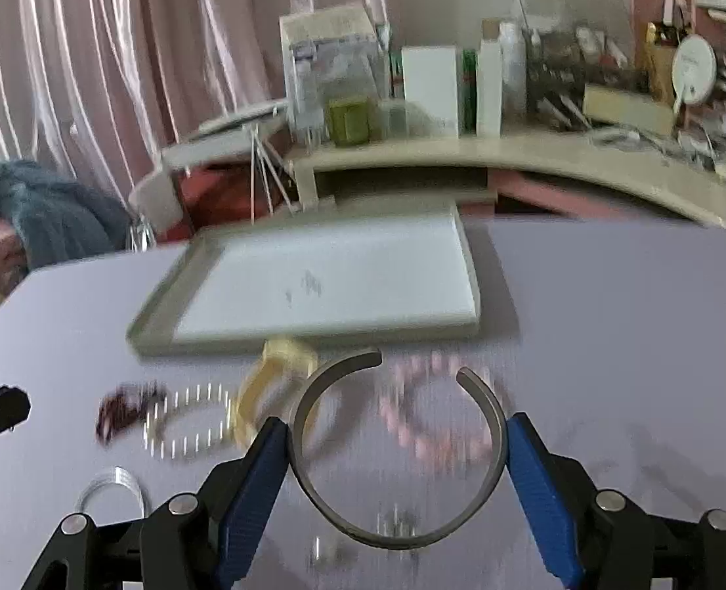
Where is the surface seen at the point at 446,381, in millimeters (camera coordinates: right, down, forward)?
(55, 57, 261)

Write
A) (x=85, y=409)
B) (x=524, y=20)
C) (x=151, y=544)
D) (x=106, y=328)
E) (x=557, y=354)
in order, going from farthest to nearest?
(x=524, y=20) > (x=106, y=328) > (x=85, y=409) > (x=557, y=354) > (x=151, y=544)

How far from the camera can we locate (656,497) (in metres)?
0.16

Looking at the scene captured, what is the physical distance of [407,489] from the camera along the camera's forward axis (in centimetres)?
20.5

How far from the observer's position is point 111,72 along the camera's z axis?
0.88 metres

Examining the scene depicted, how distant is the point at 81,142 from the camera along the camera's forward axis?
1.03 meters

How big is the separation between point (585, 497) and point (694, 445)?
0.657 ft

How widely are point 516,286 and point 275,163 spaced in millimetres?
540

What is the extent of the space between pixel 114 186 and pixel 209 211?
0.63m

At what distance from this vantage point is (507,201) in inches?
29.56

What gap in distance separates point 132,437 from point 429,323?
239 millimetres

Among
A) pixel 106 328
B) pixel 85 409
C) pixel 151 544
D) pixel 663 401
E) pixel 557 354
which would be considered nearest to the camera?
pixel 151 544

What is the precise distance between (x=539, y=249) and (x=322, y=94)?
560 mm

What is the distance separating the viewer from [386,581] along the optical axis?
16.3cm

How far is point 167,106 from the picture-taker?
0.96 m

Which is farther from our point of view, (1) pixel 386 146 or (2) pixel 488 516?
(1) pixel 386 146

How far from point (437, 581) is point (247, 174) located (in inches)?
35.40

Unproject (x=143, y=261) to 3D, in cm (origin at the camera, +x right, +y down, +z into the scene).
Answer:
(-29.9, -4.8, 49.3)

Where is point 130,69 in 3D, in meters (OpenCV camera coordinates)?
(-0.653, -0.625, 0.857)

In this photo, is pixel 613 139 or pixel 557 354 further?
pixel 613 139

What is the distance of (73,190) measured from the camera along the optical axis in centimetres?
101.7

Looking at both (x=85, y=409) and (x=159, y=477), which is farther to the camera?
(x=85, y=409)

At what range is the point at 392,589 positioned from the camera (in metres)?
0.16
